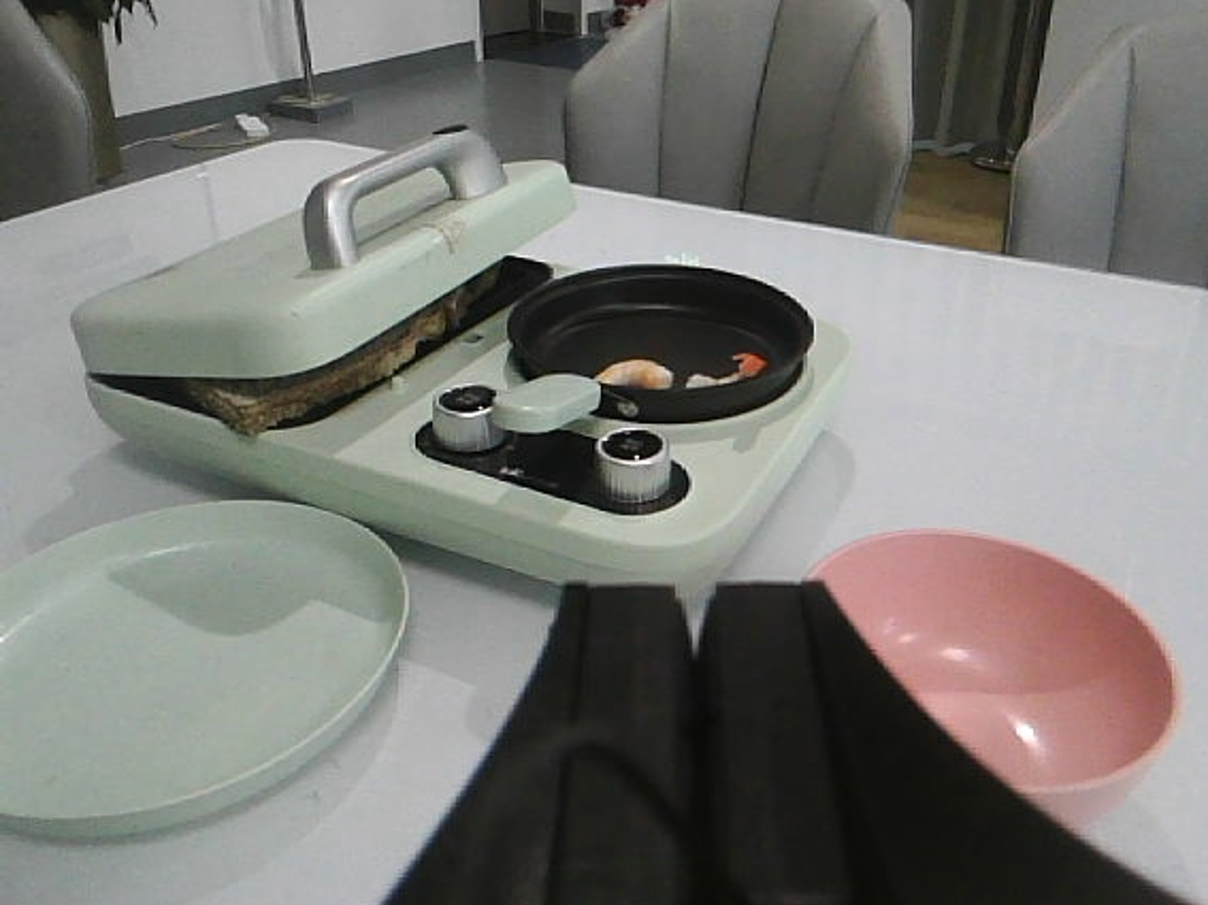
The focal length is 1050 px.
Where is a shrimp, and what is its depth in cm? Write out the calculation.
Location: (642, 373)
Endpoints: (603, 368), (672, 377)
Apparent size = sqrt((672 - 603)^2 + (377 - 368)^2) = 70 px
Physical size: about 3.8 cm
Distance = focal length * physical size / apparent size = 1050 * 3.8 / 70 = 57.0 cm
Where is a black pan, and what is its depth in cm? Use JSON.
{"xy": [684, 318], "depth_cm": 62.4}
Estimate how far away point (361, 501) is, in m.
0.47
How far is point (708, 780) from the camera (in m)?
0.08
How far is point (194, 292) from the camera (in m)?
0.50
